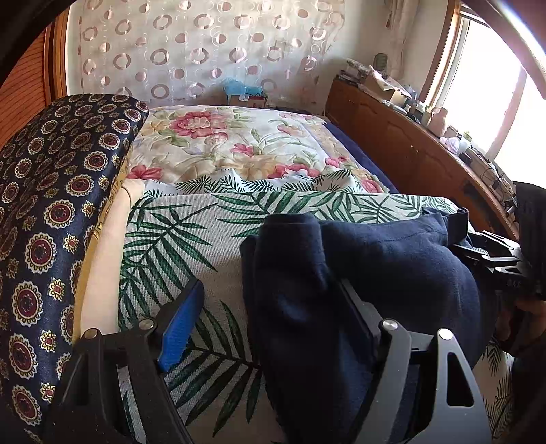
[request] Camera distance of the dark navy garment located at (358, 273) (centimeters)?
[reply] 11.3 cm.
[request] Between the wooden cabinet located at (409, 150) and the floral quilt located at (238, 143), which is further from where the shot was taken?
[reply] The wooden cabinet.
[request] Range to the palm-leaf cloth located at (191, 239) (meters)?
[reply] 0.139 m.
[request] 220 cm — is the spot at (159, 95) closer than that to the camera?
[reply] Yes.
